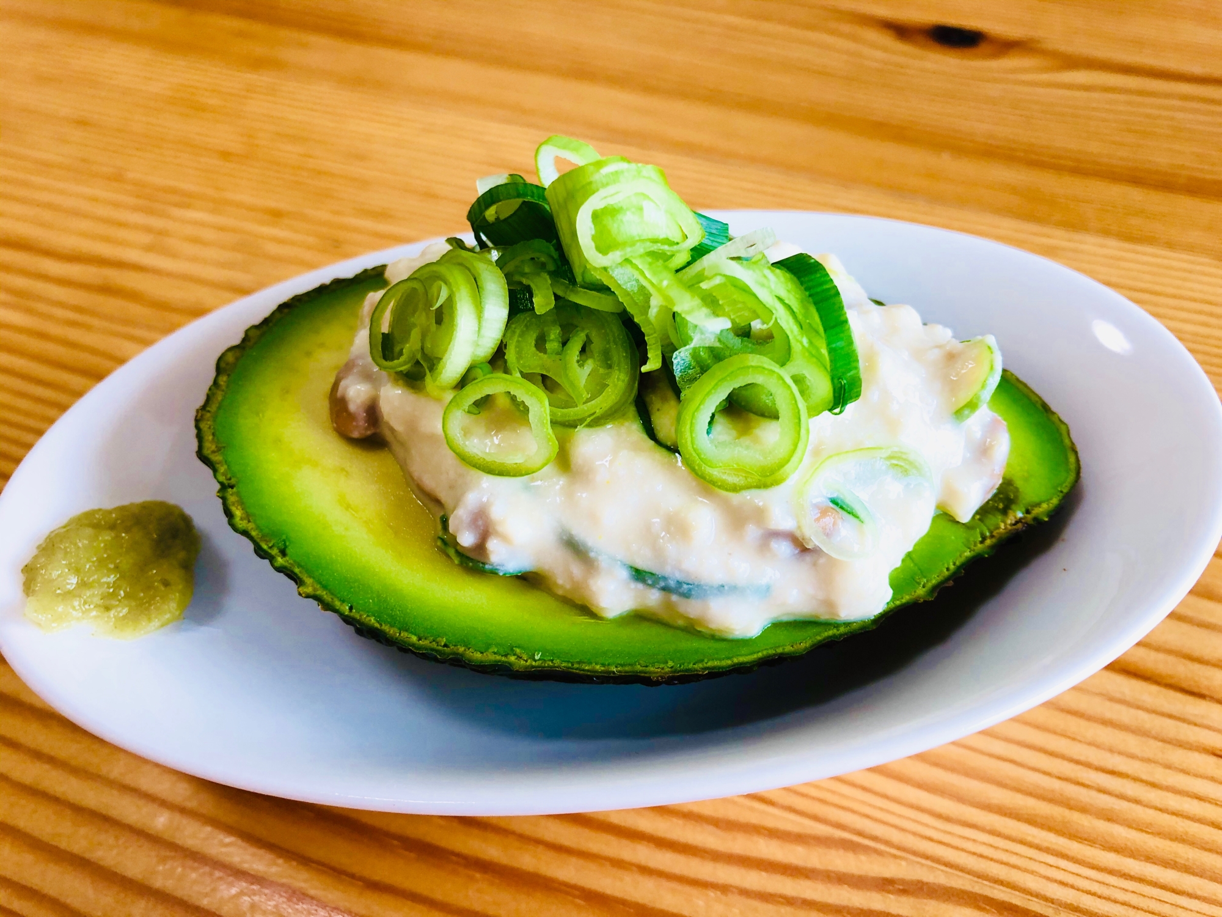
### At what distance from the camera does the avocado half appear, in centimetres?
14.8 centimetres

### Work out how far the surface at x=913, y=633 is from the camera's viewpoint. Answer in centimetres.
16.2 centimetres

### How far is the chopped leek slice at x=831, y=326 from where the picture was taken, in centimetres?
14.8 centimetres

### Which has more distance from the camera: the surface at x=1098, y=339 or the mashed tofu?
the surface at x=1098, y=339

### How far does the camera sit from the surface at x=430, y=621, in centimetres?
14.7 centimetres

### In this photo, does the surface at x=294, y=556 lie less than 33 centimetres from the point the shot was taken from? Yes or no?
yes

